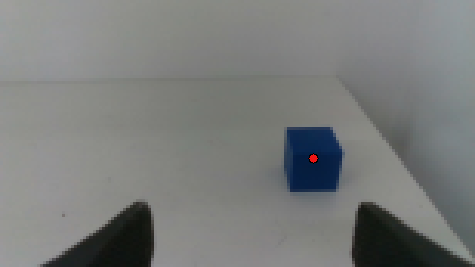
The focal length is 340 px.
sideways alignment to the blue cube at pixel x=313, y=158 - right by 7 centimeters
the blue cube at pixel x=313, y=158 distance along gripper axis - 21 centimeters
